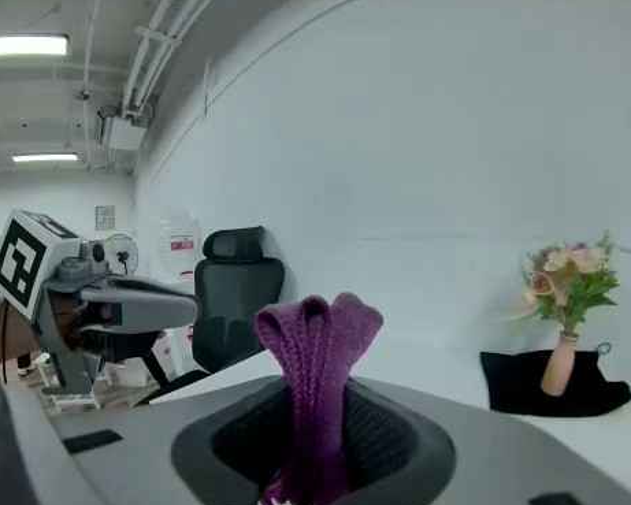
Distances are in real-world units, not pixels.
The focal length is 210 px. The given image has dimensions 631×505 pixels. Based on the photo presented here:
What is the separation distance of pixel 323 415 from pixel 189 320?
0.146m

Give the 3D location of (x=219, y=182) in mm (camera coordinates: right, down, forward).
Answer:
(-595, -441, 1214)

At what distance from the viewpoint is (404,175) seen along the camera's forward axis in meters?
0.564

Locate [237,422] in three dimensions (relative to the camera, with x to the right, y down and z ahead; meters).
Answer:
(-0.029, 0.060, 0.058)

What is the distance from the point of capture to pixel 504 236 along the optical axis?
1.334 feet

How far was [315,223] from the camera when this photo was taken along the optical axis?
77.0 centimetres

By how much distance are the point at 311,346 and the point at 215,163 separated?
147.4cm

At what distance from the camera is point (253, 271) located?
0.886 m

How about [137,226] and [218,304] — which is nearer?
[218,304]

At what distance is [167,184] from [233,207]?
1.495 meters

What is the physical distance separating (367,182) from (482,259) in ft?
1.318

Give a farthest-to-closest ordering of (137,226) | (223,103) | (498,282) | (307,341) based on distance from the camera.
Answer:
(137,226), (223,103), (498,282), (307,341)

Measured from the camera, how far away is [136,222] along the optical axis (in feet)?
11.495

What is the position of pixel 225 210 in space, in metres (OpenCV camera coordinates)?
(-0.536, -0.258, 1.182)

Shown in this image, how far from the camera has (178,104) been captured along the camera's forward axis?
68.93 inches

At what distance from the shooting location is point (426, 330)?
53.4cm

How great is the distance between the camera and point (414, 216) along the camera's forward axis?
552 millimetres

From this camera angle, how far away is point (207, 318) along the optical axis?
2.985 ft

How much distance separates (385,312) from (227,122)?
1380 mm

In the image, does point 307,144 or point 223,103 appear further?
point 223,103

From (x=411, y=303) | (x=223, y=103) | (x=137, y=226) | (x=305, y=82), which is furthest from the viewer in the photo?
(x=137, y=226)

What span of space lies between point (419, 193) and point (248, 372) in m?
0.644

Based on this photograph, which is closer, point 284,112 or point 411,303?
point 411,303
